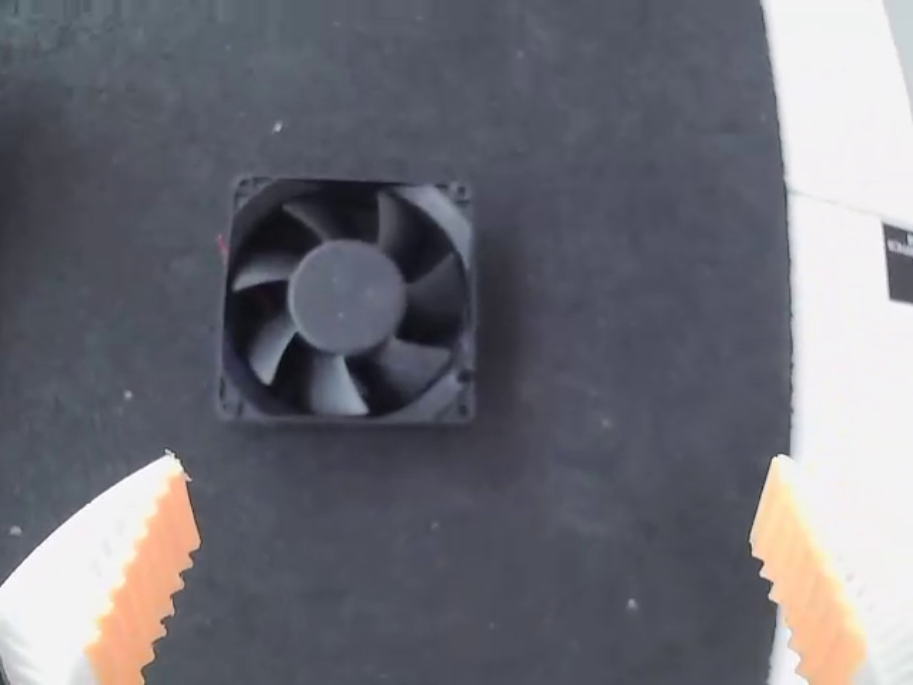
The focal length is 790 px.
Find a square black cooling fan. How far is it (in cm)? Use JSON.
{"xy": [350, 291], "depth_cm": 28.3}
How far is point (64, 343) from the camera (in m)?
0.286
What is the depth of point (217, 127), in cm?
31.5
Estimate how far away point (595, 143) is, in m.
0.351
